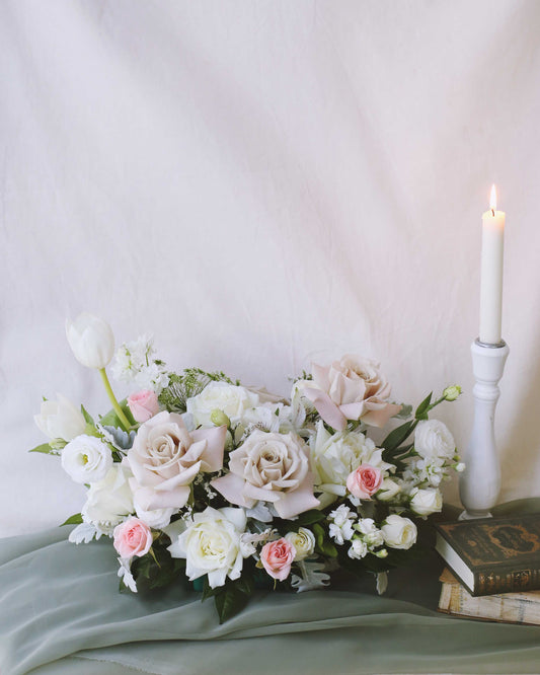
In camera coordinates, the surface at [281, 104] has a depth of 1.4 m.
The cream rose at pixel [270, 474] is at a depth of 1.2 m.
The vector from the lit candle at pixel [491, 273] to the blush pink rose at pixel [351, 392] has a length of 0.2 m.
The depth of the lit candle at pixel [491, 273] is 1.3 m.
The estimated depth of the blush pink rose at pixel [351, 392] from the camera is 1.3 m.
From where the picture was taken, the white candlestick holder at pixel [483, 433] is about 1.4 m away.
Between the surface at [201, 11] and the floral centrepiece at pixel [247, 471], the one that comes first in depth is the floral centrepiece at pixel [247, 471].
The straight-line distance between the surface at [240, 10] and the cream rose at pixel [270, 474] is 0.6 m.
